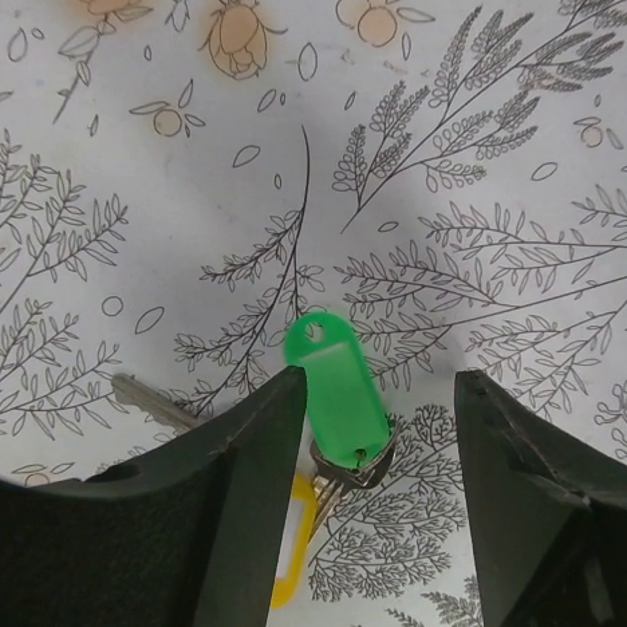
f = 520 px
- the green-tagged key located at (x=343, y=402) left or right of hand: left
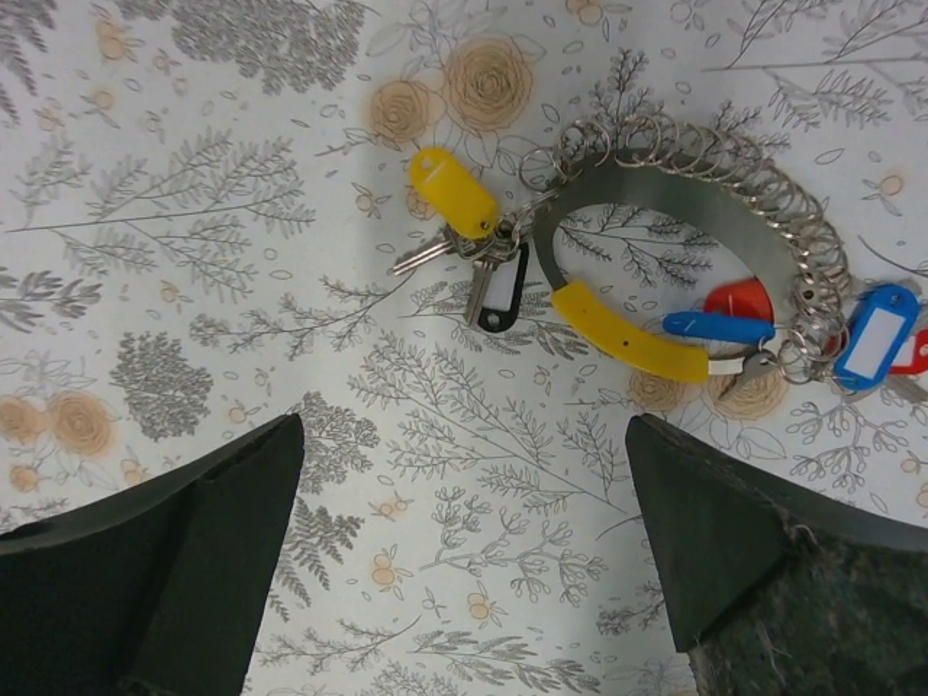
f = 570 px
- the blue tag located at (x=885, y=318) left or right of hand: right
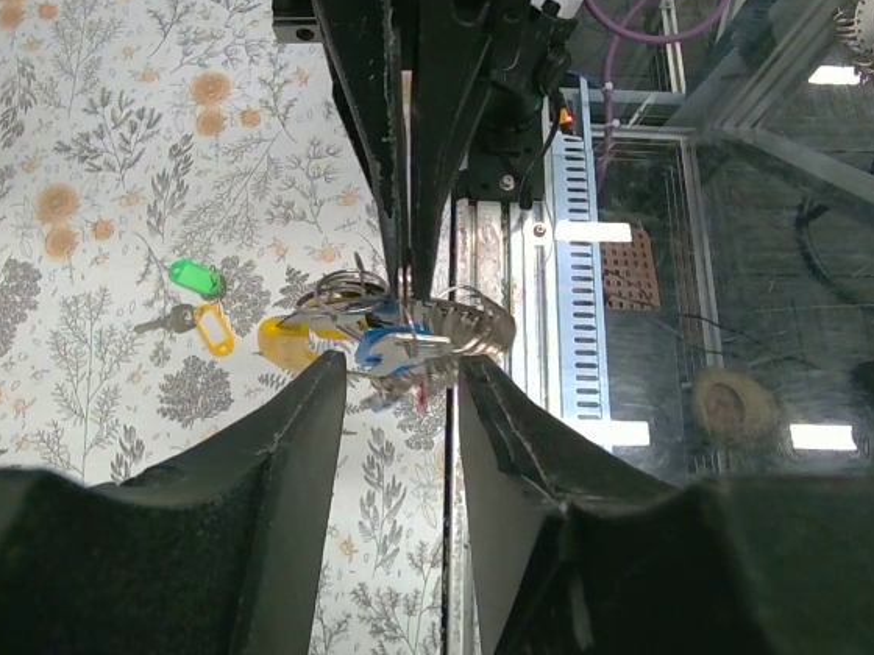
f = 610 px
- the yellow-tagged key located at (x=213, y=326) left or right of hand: left
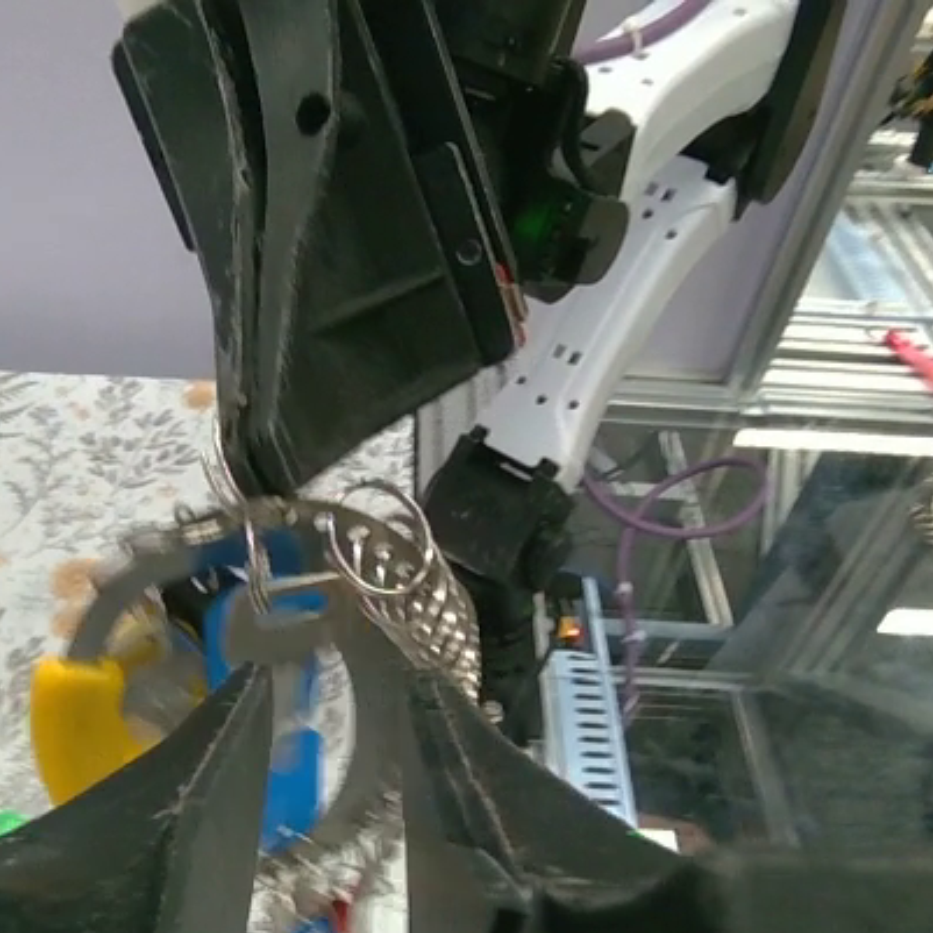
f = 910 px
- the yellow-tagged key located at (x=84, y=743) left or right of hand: left
